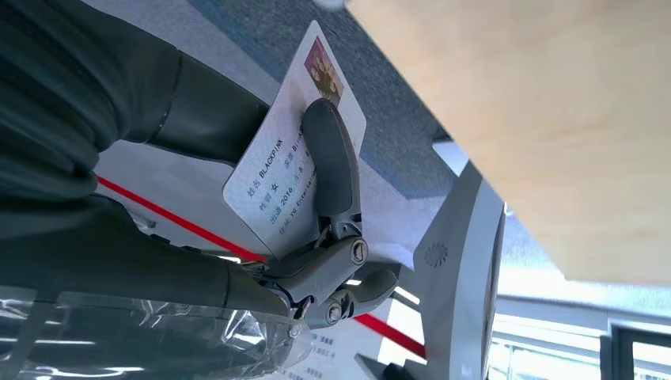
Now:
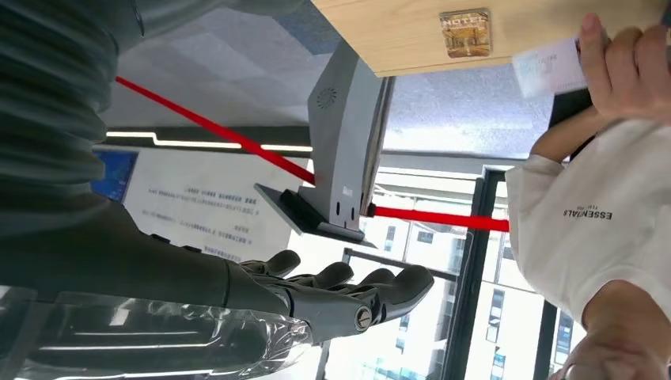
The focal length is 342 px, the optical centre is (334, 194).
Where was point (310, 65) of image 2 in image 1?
[402, 208]
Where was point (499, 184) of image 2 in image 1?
[635, 345]
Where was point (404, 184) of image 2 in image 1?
[503, 333]
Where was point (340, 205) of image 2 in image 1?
out of view
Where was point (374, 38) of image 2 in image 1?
[588, 252]
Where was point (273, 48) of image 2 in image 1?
[367, 193]
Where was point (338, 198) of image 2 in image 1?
[456, 379]
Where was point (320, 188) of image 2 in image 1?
[433, 366]
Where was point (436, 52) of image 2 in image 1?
out of view
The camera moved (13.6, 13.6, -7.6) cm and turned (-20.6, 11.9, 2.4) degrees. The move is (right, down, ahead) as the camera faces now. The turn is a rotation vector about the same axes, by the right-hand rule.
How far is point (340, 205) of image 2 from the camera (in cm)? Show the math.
Match in image 1: out of view, so can't triangulate
Depth ≈ 128.1 cm
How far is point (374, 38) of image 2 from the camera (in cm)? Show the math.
Match in image 1: (588, 252)
Lens distortion: small
Without the rotation = (588, 252) rotated by (20.6, -11.9, -2.4) degrees = (492, 120)
Disparity in x = 492 − 374 = 118 px
Pixels from centre = 492 − 334 = 158 px
Depth = (focal length × move right − pixels from centre × move ahead) / disparity = (342 × 13.6 − 158 × (-7.6)) / 118 = (4651.2 − (-1200.8)) / 118 = 5852 / 118 = 49.6 cm
